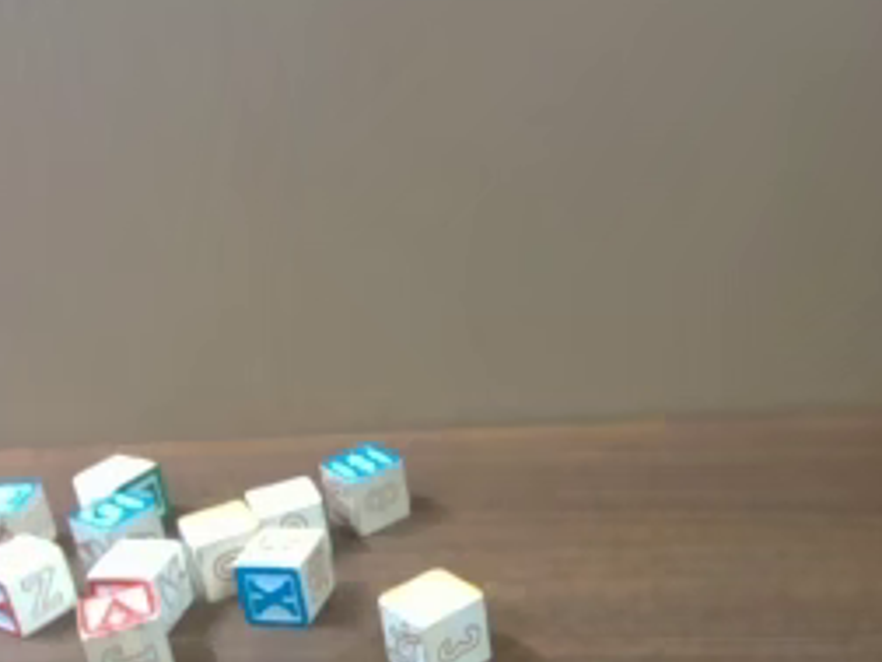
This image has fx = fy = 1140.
Input: Which side of the frame, left or right, holds the bird cube at (285, 565)?
A. right B. left
Output: B
Input: For the bird cube at (285, 565) to come early in a sideways sweep across the picture, which side should the sweep start on, right or left?
A. left B. right
Output: A
